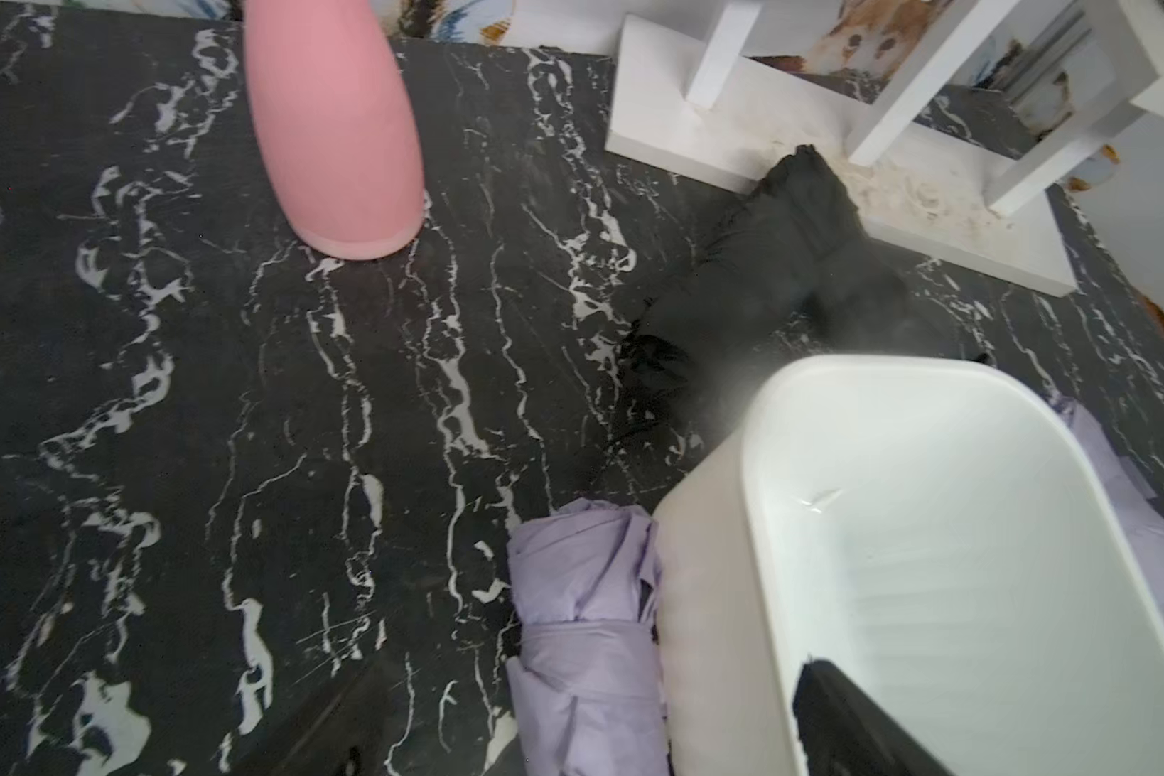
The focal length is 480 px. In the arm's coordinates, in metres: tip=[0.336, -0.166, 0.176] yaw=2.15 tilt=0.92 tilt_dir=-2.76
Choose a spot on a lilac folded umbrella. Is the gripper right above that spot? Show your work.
Lilac folded umbrella: pixel (591, 665)
Spot straight below the gripper: (526, 665)
Offset right in the picture ≈ 0.026 m
Offset up in the picture ≈ 0.000 m
Picture right, in the arm's axes = (cos(yaw), sin(yaw)) = (cos(2.15), sin(2.15)) = (-0.547, 0.837)
Picture up, in the arm's axes = (-sin(yaw), cos(yaw)) = (-0.837, -0.547)
Move = offset right × picture right + offset up × picture up = 0.026 × (-0.547, 0.837) + 0.000 × (-0.837, -0.547) = (-0.014, 0.022) m
Goal = tip + move = (0.336, -0.166) + (-0.014, 0.022) = (0.322, -0.144) m
Distance to move = √((-0.014)² + 0.022²) = 0.026 m
Lined up (within 0.02 m)? 0.026 ≥ 0.02, so no
